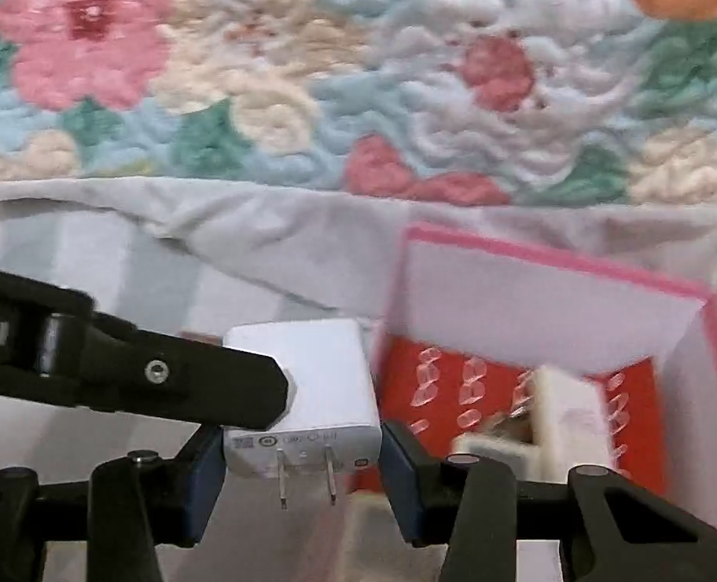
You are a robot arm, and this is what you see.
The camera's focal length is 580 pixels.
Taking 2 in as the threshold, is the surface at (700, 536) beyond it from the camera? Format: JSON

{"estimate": true}

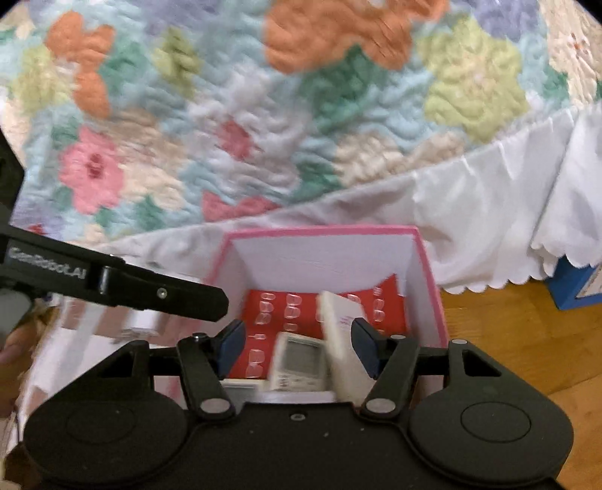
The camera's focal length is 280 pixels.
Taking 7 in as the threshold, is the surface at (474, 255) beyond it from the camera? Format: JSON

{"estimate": true}

